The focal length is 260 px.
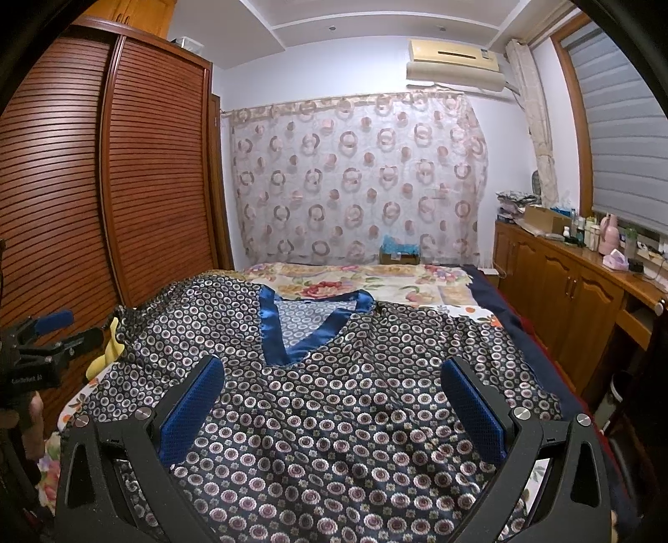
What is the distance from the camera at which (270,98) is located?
176.7cm

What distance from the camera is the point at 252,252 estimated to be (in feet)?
7.531

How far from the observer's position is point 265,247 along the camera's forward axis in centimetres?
225.6

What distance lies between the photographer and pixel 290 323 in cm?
44.3

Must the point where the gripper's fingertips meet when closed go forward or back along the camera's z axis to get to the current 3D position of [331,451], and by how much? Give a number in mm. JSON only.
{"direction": "forward", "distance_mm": 81}

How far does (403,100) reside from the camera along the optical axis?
1.625 metres

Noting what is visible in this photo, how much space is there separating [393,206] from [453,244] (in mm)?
574

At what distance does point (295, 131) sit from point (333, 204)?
0.700 meters

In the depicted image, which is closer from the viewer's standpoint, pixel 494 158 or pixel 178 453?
pixel 178 453

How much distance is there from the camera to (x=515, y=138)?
150.8 centimetres

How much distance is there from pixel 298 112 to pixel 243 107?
535mm

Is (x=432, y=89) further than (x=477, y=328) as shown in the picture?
Yes

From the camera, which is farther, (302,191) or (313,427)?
(302,191)

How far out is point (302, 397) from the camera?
0.907 ft

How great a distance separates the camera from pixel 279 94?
1.745 metres

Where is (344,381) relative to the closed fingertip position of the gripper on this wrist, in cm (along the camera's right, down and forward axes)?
(1.1, 7.9, 17.3)

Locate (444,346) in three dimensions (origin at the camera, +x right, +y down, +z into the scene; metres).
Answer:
(0.154, 0.087, 0.338)

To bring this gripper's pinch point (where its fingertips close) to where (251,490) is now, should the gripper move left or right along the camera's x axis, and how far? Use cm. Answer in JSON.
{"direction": "left", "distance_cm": 7.3}

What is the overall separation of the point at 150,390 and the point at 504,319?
1.014 m

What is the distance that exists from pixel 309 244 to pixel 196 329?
1.839 meters

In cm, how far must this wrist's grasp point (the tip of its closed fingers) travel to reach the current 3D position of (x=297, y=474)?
14.5

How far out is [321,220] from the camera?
208.9 cm

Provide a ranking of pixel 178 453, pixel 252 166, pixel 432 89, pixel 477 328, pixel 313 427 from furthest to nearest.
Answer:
1. pixel 252 166
2. pixel 432 89
3. pixel 477 328
4. pixel 313 427
5. pixel 178 453

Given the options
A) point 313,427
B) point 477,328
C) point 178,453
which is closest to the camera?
point 178,453

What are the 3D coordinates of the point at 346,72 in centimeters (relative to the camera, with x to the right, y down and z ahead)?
(10.1, -171.6, 159.4)

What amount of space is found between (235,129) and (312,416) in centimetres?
238.5

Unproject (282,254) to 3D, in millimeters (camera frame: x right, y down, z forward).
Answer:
(-450, -268, 2245)
